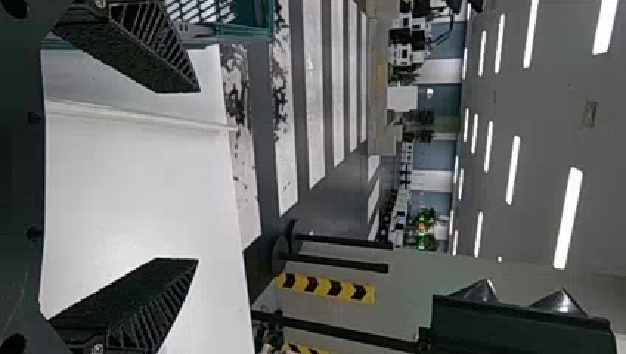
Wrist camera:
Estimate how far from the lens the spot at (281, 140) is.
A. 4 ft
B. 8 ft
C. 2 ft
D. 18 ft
B
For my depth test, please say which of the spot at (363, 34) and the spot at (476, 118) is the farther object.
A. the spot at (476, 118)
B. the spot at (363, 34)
A
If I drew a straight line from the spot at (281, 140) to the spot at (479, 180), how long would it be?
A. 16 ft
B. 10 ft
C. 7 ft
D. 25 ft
D
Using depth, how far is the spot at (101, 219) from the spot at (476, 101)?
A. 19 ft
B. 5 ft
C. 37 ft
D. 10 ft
C
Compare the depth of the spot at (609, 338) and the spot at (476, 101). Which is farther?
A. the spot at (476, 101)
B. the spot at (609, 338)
A
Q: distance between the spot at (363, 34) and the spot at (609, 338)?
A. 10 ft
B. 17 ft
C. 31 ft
B
